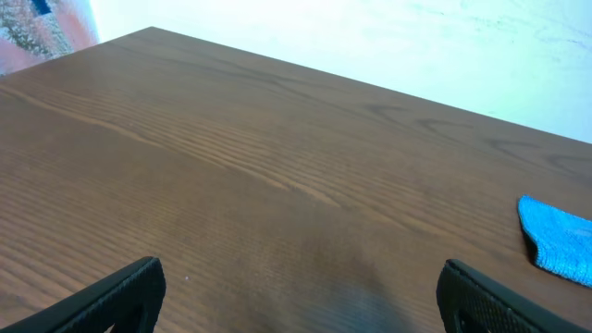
Tool tip moves 0.13 m along its heading. Still short of the cloth at (558, 230) afterwards? Return a boolean. Answer: True
Is the cloth at (558, 230) leftward or rightward of the gripper? Tell me briefly. Answer: right
